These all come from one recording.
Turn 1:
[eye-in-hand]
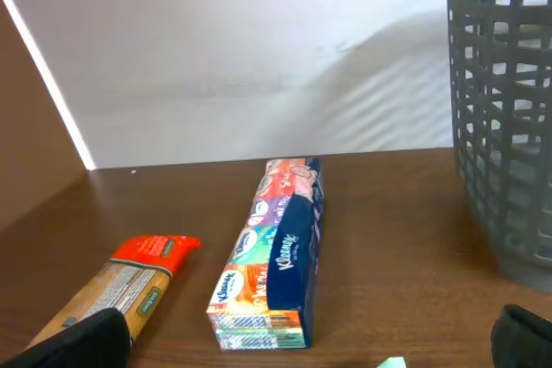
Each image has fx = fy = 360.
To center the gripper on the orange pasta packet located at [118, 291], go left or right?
In the photo, the orange pasta packet located at [118, 291] is found to the left of the gripper.
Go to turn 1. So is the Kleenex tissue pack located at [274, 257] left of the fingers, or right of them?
Horizontally, the Kleenex tissue pack located at [274, 257] is offset from the gripper to the left.
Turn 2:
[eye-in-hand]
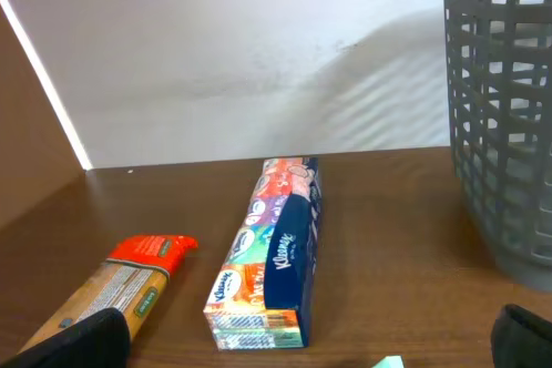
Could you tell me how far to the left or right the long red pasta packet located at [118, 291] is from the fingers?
The lateral shift required before the jaws line up with the long red pasta packet located at [118, 291] is 7.1 inches to the left.
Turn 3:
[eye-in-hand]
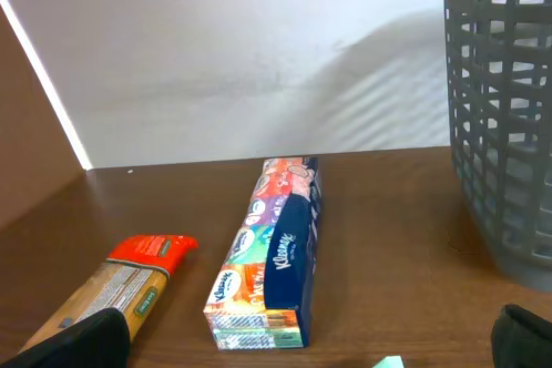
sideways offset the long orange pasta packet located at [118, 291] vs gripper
To line the gripper up with the long orange pasta packet located at [118, 291], it needs to move 7.2 inches to the left.
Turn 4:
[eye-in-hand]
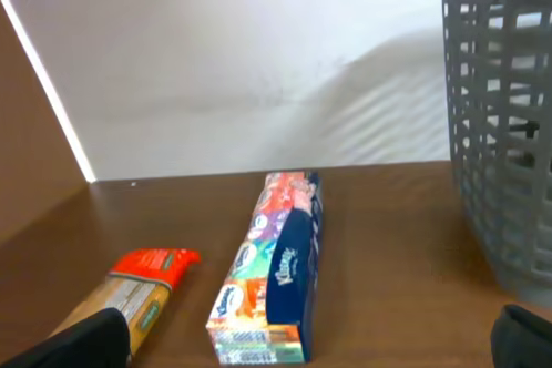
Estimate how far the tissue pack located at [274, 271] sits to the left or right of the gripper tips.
The sideways correction needed to align the end effector with the tissue pack located at [274, 271] is 1.5 inches to the left.
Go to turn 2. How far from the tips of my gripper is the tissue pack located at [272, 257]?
The tissue pack located at [272, 257] lies roughly 8.3 inches from the fingertips.
